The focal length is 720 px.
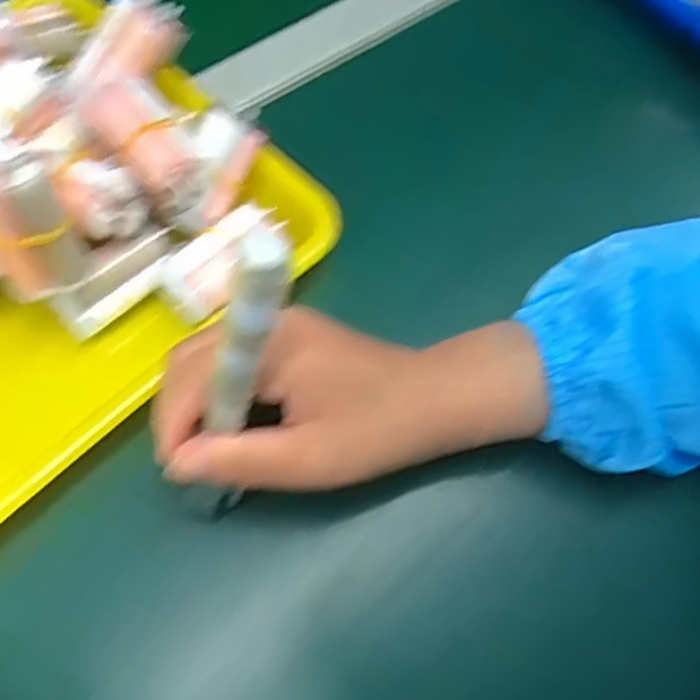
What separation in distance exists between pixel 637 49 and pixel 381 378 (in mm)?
346

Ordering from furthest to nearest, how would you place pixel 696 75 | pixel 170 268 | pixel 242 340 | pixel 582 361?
pixel 696 75 > pixel 170 268 > pixel 582 361 > pixel 242 340

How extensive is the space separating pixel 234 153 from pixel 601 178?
347mm

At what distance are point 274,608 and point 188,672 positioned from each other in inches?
2.18

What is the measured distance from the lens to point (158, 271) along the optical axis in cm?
35.7

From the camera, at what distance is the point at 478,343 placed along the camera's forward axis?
0.342 m

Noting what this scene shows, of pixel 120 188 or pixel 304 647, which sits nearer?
pixel 120 188

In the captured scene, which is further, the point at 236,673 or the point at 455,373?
the point at 236,673

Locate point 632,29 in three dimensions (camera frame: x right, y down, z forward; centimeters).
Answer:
(19.2, -21.7, 50.0)

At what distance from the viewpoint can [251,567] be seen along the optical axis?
1.282 ft

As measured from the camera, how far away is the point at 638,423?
0.318 metres

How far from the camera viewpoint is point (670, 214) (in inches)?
22.88

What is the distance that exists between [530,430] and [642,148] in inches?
12.55

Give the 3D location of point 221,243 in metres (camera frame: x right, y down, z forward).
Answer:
(-0.061, -0.050, 0.342)

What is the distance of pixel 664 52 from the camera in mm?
498

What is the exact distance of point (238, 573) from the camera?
38.9cm

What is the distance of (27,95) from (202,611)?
11.06 inches

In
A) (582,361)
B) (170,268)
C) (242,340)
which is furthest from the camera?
(170,268)

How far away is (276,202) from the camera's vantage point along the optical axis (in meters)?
0.397

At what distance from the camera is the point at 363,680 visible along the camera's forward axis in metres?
0.382

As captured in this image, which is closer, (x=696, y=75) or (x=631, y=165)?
(x=696, y=75)

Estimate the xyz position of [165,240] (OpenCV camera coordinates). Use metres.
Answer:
(-0.094, -0.056, 0.369)

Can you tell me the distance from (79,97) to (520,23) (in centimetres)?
32.1
